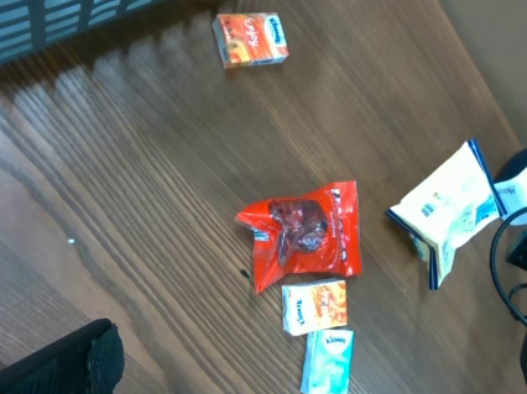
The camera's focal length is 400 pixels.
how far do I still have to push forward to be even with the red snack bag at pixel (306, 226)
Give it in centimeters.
29.9 cm
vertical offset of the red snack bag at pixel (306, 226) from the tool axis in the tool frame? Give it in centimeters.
14.2 cm down
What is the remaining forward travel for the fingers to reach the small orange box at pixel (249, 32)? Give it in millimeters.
400 mm
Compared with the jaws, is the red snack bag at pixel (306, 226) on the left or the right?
left
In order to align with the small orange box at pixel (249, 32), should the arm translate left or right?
left
